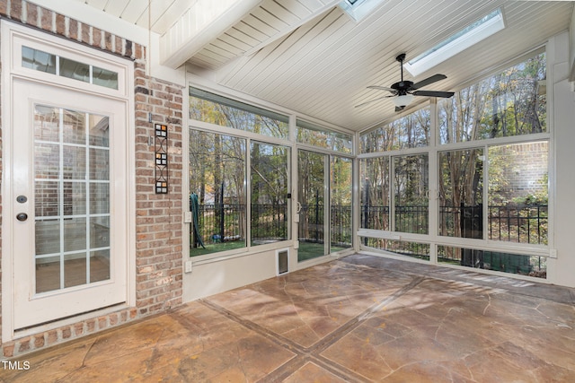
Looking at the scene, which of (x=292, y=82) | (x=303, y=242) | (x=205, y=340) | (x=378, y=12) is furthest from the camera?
(x=303, y=242)

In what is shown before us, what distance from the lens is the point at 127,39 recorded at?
262 centimetres

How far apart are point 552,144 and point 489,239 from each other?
5.38ft

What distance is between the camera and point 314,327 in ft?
8.24

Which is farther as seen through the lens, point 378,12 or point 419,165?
point 419,165

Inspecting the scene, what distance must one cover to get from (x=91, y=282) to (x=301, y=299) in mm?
2182

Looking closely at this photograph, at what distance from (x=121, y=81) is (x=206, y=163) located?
121 cm

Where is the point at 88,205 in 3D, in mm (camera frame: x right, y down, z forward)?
(-1859, 134, 2480)

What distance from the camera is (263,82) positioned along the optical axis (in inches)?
141

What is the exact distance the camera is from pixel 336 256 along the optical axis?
5285mm

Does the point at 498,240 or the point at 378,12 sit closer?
the point at 378,12

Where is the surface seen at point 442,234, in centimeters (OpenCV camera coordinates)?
(281, 78, 481)

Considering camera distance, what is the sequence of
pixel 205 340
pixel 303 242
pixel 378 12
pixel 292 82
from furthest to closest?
1. pixel 303 242
2. pixel 292 82
3. pixel 378 12
4. pixel 205 340

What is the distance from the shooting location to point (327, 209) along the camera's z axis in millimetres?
5176

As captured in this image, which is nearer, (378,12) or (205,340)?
(205,340)

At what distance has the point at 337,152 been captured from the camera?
5367 mm

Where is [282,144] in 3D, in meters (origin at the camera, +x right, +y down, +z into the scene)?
(-0.08, -0.75, 4.27)

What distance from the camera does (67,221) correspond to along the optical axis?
7.78 ft

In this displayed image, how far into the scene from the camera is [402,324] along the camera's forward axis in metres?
2.59

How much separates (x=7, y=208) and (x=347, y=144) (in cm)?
515

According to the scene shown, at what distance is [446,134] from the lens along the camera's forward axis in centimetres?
476

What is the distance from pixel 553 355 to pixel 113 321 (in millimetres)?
3754

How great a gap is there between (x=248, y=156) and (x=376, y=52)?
2149 mm
